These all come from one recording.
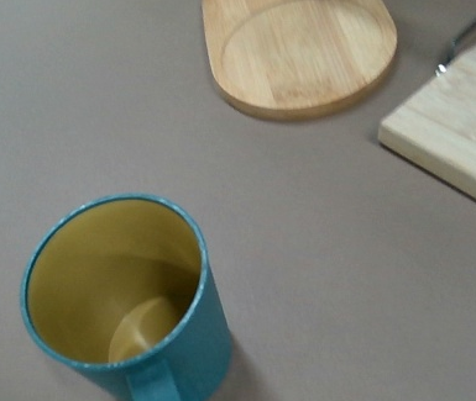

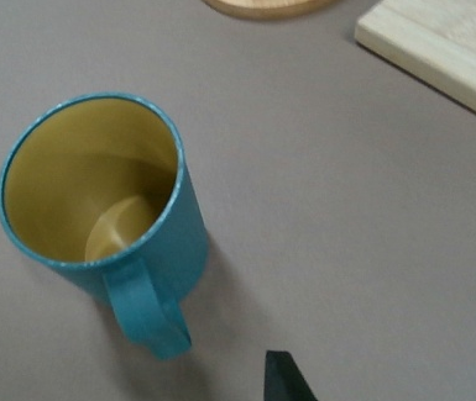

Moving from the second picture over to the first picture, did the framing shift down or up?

up

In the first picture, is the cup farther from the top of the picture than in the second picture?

yes

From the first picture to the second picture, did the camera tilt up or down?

down

